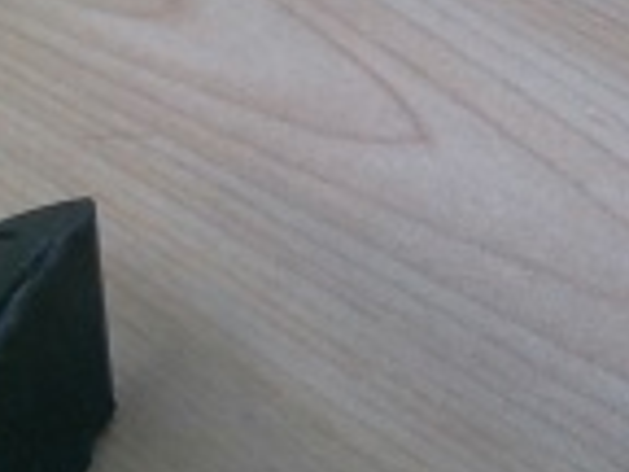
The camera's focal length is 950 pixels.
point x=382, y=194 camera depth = 11.9 cm
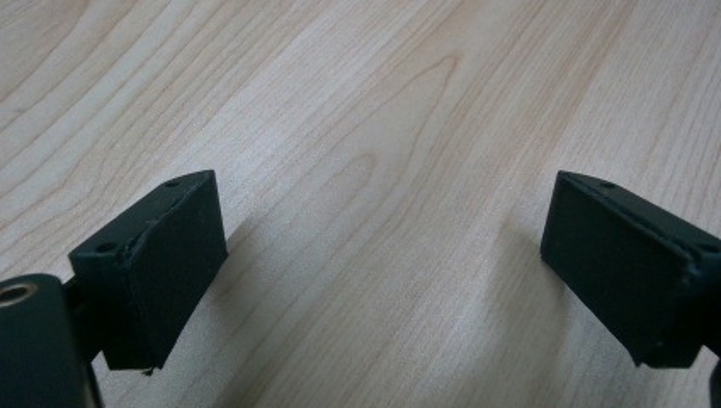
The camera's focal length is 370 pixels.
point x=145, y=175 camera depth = 10.6 cm
